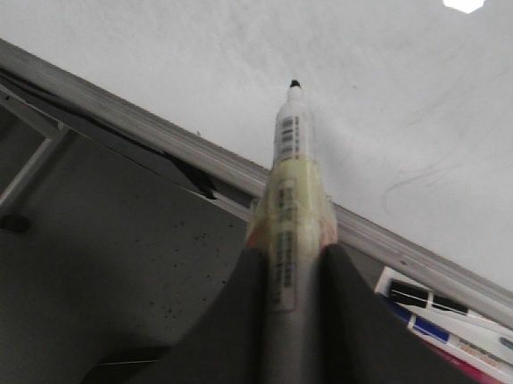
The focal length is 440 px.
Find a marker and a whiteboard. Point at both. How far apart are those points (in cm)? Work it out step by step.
Marker: pixel (293, 170), depth: about 13.2 cm
Whiteboard: pixel (177, 28), depth: about 24.6 cm
Gap in the image plane: about 10.0 cm
Depth gap = 24.6 - 13.2 = 11.4 cm
Distance = sqrt(gap in the image plane^2 + depth gap^2) = sqrt(10.0^2 + 11.4^2) = 15.2 cm
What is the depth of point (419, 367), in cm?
6.4
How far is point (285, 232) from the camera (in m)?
0.114
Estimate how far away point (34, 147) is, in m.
1.182
